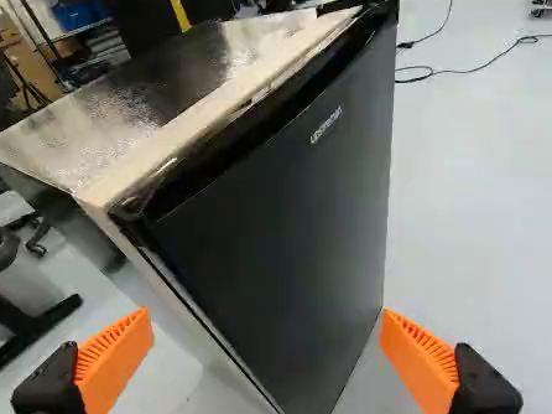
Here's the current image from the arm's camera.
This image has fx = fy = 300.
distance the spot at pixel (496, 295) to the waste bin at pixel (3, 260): 1.662m
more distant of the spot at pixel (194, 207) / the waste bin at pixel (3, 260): the waste bin at pixel (3, 260)
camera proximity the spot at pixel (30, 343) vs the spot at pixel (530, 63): the spot at pixel (30, 343)
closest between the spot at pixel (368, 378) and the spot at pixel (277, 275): the spot at pixel (277, 275)
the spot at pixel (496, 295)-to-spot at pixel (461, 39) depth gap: 1.644m
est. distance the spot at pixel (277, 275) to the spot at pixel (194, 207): 0.155m
